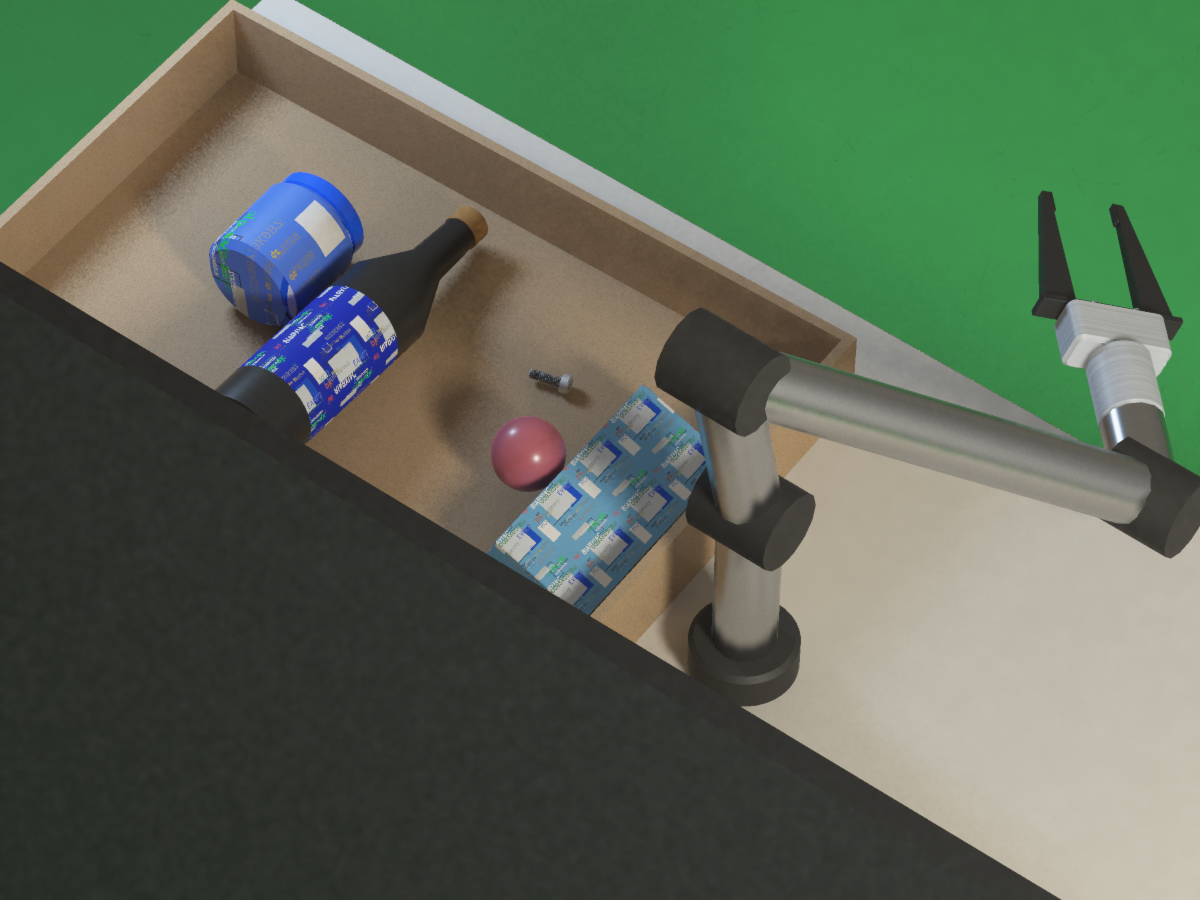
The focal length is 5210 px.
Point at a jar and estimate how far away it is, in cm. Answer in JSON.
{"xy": [286, 249], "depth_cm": 396.7}
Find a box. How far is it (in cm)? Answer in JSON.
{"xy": [607, 504], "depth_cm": 385.3}
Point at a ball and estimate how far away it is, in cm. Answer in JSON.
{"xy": [527, 453], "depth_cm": 385.3}
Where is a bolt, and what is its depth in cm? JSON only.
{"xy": [553, 380], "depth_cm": 397.7}
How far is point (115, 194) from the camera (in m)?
4.108
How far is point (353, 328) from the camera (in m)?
3.919
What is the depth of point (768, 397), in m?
3.511
